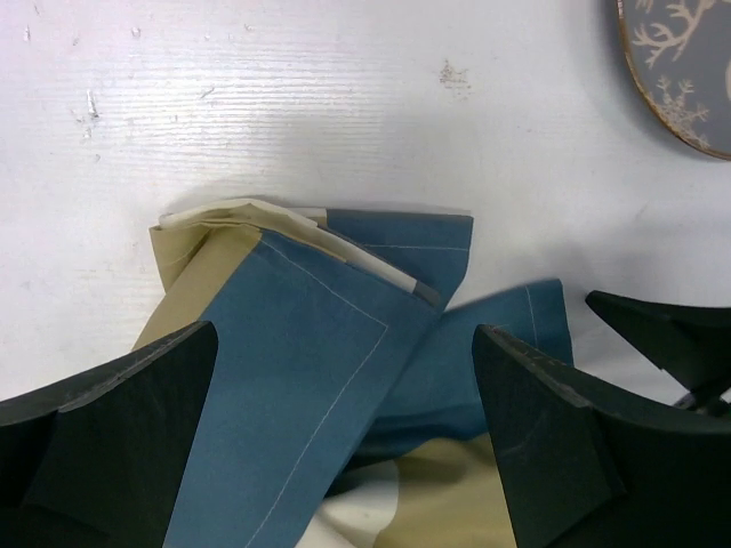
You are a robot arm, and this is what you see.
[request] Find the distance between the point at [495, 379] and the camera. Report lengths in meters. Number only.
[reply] 0.125
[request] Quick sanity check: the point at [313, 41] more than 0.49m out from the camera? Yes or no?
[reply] No
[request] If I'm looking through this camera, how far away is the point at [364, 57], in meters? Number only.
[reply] 0.238
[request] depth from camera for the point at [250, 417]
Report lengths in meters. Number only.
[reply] 0.232
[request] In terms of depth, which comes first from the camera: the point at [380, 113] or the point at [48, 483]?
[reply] point at [48, 483]
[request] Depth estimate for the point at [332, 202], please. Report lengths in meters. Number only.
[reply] 0.257
